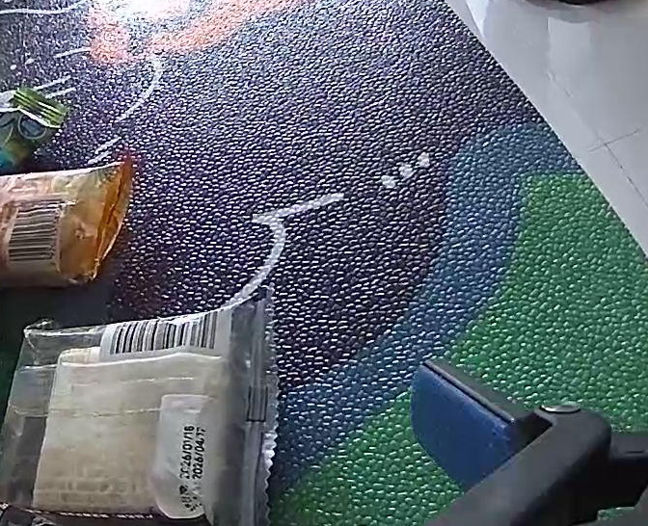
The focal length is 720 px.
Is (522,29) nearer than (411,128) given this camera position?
No

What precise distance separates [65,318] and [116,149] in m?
0.074

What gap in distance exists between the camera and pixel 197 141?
25.3 cm

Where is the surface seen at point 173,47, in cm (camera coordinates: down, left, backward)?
(-9.1, 6.2, -29.1)

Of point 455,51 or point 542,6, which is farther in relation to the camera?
point 542,6

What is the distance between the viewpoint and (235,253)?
22.1 centimetres

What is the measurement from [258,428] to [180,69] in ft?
0.549

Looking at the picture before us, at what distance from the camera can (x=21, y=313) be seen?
8.90 inches

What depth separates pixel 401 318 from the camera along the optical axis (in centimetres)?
19.3

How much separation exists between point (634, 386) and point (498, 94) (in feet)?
0.356

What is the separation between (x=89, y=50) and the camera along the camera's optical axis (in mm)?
308

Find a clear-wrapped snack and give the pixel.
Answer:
(133, 424)

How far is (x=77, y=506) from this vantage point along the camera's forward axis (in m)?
0.161

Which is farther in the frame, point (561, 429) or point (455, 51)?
point (455, 51)

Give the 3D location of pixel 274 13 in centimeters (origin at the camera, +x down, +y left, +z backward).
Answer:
(-10.3, 1.9, -28.7)

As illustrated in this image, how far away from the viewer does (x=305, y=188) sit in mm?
228

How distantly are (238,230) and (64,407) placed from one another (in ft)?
0.263

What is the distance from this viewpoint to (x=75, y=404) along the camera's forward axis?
17.2cm
